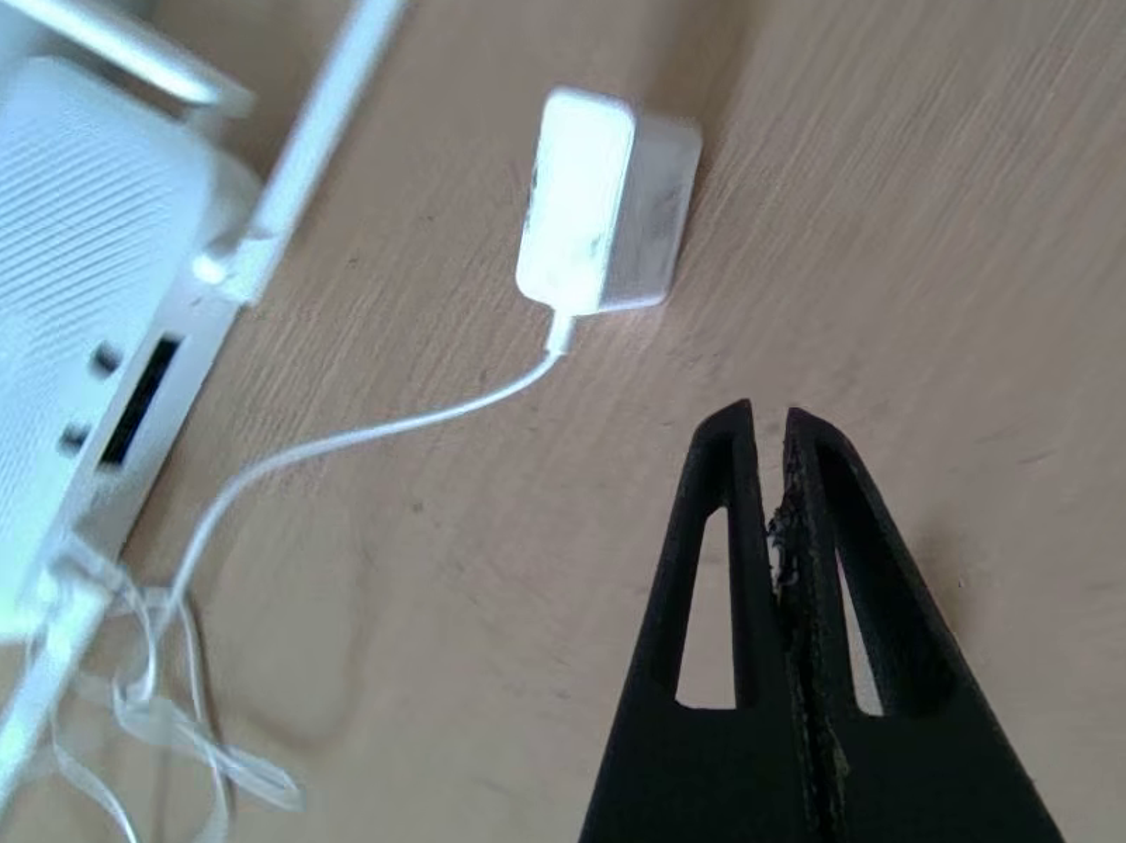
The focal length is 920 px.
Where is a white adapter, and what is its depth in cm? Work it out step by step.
Position in the image: (616, 156)
Edges: (582, 315), (627, 105)
Span in pixels = √((627 - 582)² + (315 - 105)²) = 215 px
Real span ≈ 5.6 cm
Distance from the camera = focal length · real span / span in pixels = 920 · 5.6 / 215 = 24.0 cm
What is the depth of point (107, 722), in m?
0.380
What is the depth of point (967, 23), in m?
0.282
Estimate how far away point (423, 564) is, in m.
0.333
